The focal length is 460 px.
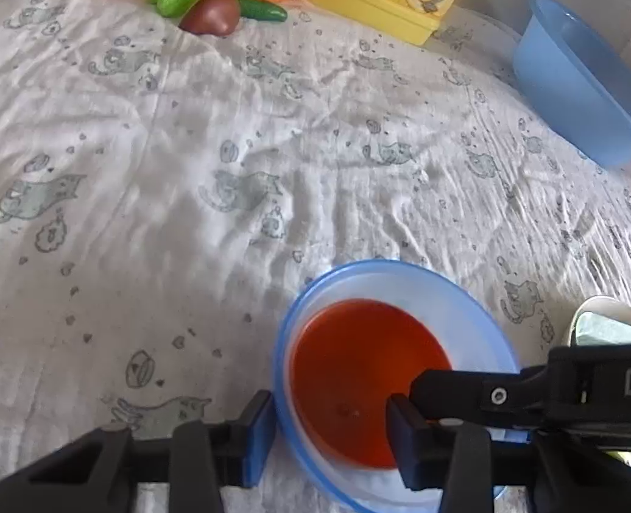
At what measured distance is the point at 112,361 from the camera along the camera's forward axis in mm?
158

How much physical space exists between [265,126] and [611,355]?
23.1 cm

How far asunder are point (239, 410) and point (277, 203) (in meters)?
0.111

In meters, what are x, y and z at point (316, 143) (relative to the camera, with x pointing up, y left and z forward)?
(0.071, 0.000, 0.277)

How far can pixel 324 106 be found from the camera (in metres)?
0.305

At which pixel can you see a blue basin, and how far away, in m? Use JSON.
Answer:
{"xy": [587, 84], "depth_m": 0.391}

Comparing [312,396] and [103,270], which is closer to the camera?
[312,396]

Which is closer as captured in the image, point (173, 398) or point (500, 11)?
point (173, 398)

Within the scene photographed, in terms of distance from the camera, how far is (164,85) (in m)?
0.258

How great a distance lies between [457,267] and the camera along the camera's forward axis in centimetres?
26.3

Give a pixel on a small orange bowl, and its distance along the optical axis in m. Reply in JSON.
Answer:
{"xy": [361, 371], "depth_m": 0.152}

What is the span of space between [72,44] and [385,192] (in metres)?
0.238

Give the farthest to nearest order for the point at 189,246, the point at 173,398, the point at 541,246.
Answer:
the point at 541,246 > the point at 189,246 > the point at 173,398

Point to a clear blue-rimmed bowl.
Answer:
(465,303)

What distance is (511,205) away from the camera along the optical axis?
0.339 metres

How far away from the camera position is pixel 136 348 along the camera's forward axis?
0.542 feet

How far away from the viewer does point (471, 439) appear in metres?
0.088

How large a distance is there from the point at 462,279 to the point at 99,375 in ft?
0.660

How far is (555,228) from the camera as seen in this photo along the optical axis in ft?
1.151

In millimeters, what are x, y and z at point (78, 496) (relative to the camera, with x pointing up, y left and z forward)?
(-39, 41, 61)
